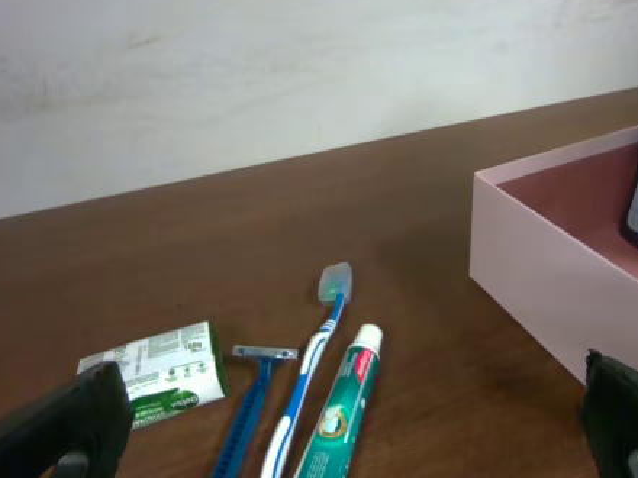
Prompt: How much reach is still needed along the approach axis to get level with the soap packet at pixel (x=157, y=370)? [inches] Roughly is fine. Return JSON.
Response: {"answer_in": 6}

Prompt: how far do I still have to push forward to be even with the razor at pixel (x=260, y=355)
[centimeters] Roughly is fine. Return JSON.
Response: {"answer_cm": 17}

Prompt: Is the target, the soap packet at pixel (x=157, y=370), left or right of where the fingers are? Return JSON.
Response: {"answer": "left"}

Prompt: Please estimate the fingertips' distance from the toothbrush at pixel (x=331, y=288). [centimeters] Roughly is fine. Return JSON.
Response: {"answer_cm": 28}

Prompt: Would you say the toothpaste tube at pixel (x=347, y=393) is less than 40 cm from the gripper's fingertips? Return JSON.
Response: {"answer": true}

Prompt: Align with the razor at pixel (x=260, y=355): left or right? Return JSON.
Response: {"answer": "left"}

